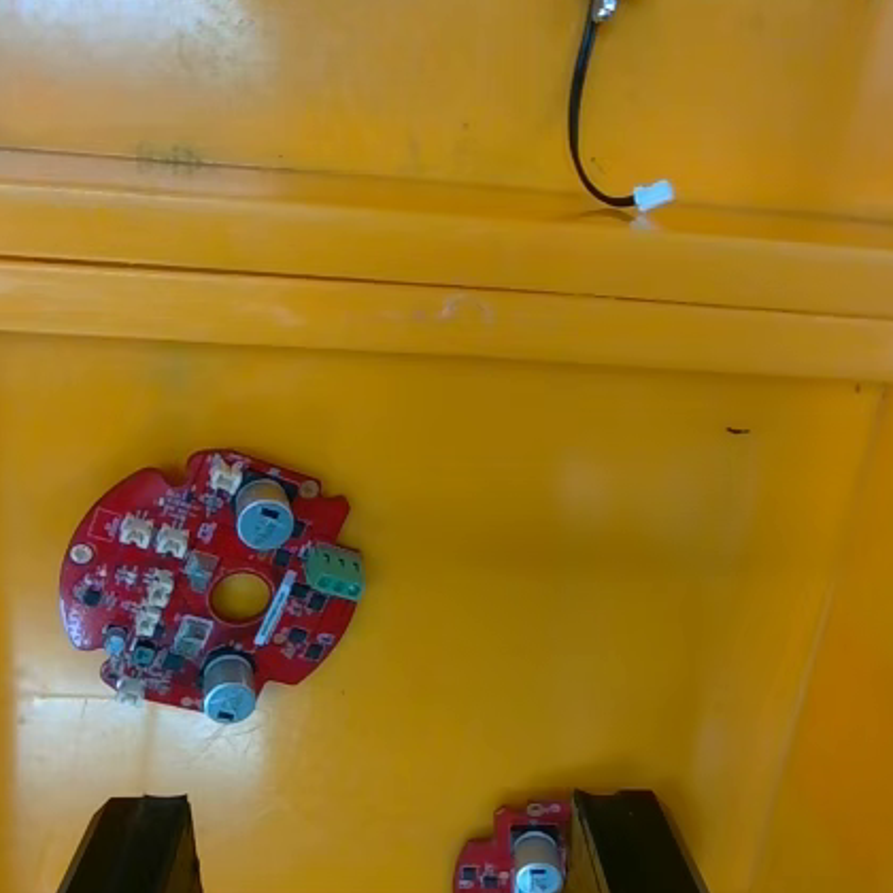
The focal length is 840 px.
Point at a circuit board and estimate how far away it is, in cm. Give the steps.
Location: (143, 577)
Endpoints: (62, 609), (355, 553)
Size in the image = √((355 - 62)² + (609 - 553)²) = 298 px
Physical size ≈ 9.0 cm
Depth = focal length × physical size / size in the image = 840 × 9.0 / 298 = 25.4 cm
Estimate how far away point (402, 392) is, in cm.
25.3
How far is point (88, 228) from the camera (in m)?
0.172
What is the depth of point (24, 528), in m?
0.259
